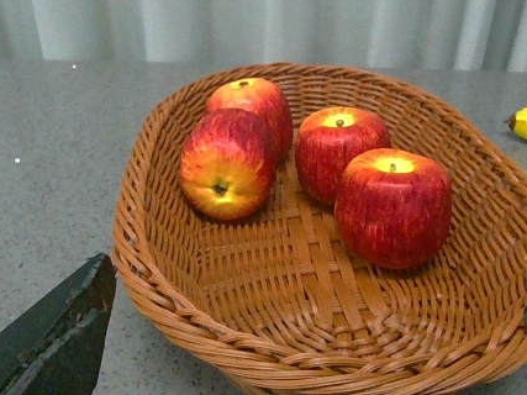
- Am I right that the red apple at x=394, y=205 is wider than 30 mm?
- Yes.
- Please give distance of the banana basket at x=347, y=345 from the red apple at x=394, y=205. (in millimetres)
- Approx. 78 mm.
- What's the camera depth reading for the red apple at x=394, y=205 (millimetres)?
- Approx. 272 mm.
